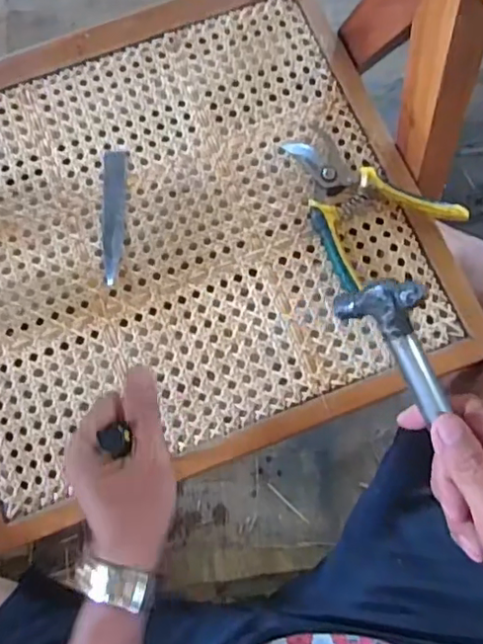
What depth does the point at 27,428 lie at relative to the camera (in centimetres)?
53.3

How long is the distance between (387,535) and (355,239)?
0.279 meters

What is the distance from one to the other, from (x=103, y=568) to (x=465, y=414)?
258mm

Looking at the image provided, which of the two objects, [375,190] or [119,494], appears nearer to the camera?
[119,494]

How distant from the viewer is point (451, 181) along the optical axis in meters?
1.059

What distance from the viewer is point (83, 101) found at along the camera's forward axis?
0.584m

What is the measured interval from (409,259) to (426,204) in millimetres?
55

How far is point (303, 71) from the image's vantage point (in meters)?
0.594

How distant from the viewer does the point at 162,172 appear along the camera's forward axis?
57.3 centimetres

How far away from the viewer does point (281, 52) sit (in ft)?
1.964

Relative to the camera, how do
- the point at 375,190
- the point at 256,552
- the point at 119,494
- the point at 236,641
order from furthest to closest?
the point at 256,552 > the point at 375,190 > the point at 236,641 > the point at 119,494

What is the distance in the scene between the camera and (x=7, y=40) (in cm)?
108.1

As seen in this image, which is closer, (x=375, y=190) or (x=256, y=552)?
(x=375, y=190)

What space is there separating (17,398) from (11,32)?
0.890 m

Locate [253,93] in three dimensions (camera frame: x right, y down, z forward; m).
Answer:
(0.012, -0.243, 0.590)

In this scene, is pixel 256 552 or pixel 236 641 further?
pixel 256 552

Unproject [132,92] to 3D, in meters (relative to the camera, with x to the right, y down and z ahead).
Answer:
(-0.116, -0.246, 0.589)

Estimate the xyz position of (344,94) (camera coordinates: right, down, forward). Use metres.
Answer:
(0.108, -0.240, 0.591)

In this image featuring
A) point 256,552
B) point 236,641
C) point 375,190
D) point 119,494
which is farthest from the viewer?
point 256,552

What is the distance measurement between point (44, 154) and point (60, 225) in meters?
0.080

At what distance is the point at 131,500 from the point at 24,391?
0.692ft

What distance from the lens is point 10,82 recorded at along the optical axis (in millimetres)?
584

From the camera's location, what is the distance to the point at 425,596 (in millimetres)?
504
